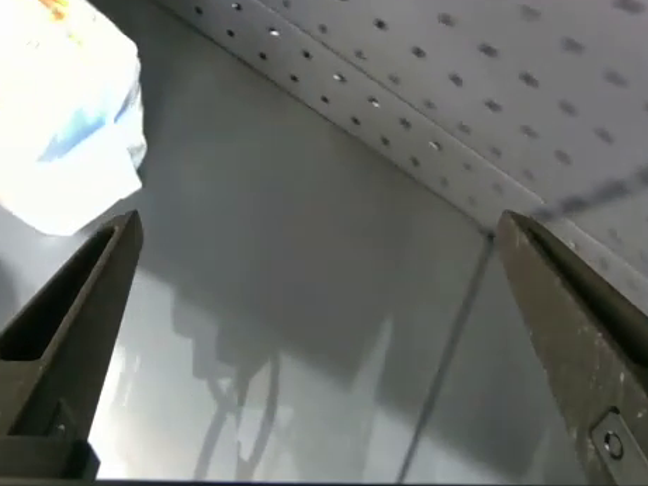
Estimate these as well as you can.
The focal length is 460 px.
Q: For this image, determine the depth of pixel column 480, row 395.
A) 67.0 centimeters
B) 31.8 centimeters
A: B
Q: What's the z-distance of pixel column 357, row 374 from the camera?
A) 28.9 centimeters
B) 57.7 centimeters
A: A
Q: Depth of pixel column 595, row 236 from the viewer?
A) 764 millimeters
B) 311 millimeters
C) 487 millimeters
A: B
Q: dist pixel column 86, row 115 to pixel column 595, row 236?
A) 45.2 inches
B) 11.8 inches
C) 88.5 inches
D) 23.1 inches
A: B
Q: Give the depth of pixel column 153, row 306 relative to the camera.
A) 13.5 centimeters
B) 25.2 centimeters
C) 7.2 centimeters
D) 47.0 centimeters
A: B
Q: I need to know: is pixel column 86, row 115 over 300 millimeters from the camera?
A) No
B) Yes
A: A
